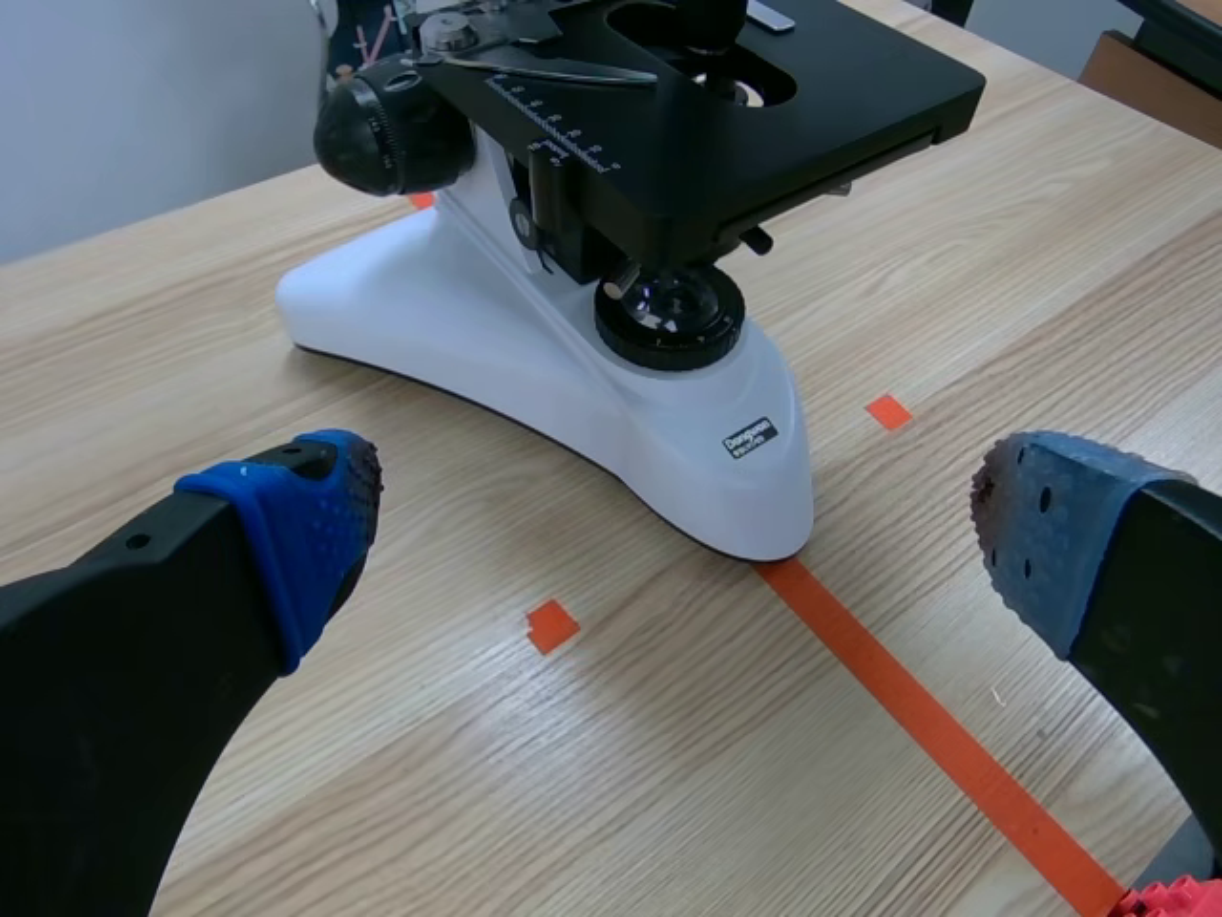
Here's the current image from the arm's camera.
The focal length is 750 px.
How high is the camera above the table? 29.8 cm.
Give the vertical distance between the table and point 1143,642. 22.1 cm.
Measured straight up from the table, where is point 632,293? 9.3 cm.
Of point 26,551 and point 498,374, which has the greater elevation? Point 498,374.
